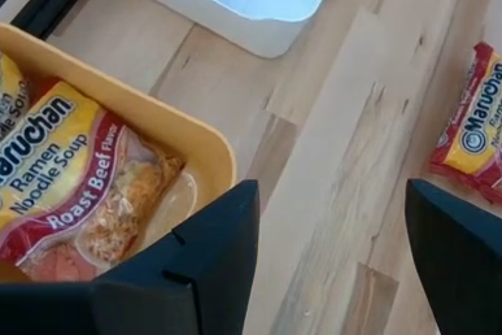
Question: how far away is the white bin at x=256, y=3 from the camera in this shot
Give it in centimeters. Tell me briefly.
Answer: It's roughly 40 cm from the lens.

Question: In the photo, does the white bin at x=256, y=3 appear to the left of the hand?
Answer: yep

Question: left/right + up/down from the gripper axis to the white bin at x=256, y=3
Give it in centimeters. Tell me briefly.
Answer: Go 5 cm to the left and 3 cm up.

